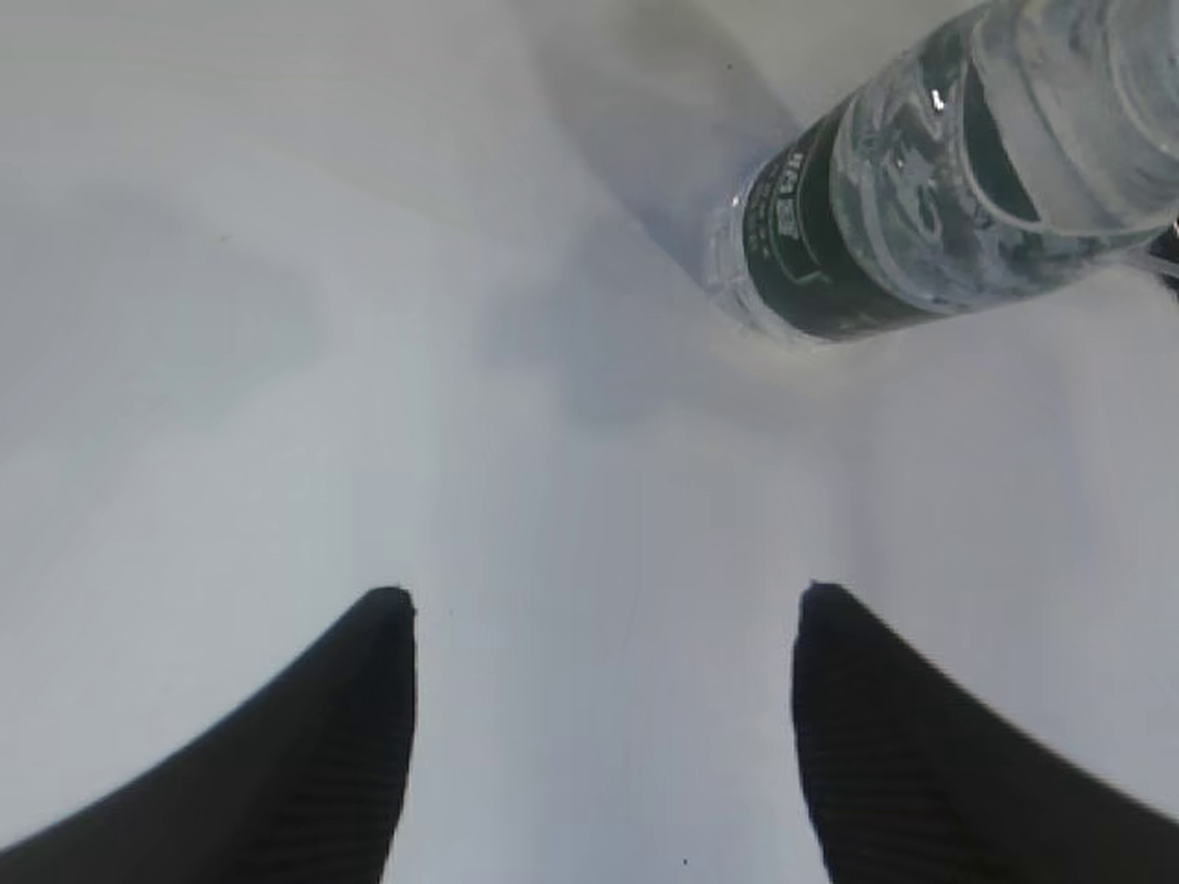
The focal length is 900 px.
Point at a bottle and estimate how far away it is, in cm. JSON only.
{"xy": [1004, 161], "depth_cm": 16.1}
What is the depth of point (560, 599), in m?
0.27
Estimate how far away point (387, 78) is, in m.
0.27
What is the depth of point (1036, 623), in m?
0.30
